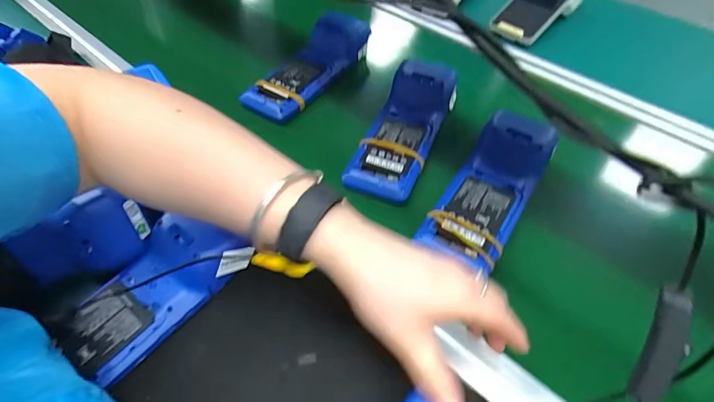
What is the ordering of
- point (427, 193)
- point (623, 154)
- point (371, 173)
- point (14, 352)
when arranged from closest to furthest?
point (623, 154), point (14, 352), point (371, 173), point (427, 193)

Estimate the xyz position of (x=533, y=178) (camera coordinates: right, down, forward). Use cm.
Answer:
(20.1, -2.6, 45.8)

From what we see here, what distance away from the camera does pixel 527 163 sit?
45.5 cm

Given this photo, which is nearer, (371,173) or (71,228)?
(71,228)

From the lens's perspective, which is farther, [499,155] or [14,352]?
[499,155]

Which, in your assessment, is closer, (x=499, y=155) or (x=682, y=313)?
(x=682, y=313)

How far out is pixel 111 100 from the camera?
25.5cm

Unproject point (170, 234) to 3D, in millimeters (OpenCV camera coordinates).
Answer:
(-164, 30, 355)

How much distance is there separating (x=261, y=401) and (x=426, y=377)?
5.95 inches

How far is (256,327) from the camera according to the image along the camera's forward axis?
1.158 feet

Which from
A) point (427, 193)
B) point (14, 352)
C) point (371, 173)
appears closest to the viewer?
point (14, 352)

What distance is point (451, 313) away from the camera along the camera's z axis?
26.0 cm

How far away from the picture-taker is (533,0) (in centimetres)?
77.6

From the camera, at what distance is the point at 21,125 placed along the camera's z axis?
0.23 metres

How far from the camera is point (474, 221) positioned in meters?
0.42

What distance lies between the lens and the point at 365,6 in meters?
0.80

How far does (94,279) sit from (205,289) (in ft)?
0.38

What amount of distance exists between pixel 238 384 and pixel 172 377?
0.05 m

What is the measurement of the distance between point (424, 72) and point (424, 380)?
39.2cm

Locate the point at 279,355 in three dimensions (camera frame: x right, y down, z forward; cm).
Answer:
(-6.5, 13.1, 34.2)

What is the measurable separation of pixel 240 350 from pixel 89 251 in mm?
158

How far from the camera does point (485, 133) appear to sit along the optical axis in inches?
19.09

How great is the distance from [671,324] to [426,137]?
35.0 cm
